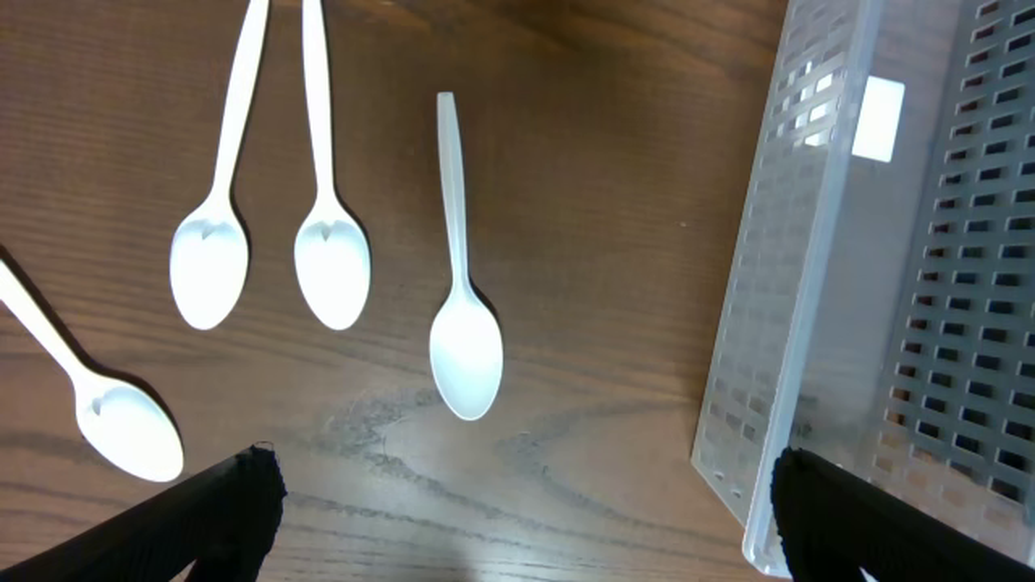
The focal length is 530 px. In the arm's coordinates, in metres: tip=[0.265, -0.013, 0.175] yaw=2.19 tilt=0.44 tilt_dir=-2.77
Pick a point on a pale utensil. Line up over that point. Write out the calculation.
Pale utensil: at (464, 346)
Where the gripper would land: (479, 343)
Offset right in the picture ≈ -0.008 m
Offset up in the picture ≈ -0.002 m
Picture right, in the arm's axes = (cos(yaw), sin(yaw)) = (cos(2.19), sin(2.19)) = (-0.580, 0.814)
Picture up, in the arm's axes = (-sin(yaw), cos(yaw)) = (-0.814, -0.580)
Move = offset right × picture right + offset up × picture up = -0.008 × (-0.580, 0.814) + (-0.002) × (-0.814, -0.580) = (0.006, -0.005) m
Goal = tip + move = (0.265, -0.013) + (0.006, -0.005) = (0.271, -0.018) m
Length of the move = √(0.006² + (-0.005)²) = 0.008 m
Already lined up (within 0.02 m)? 0.008 < 0.02, so yes
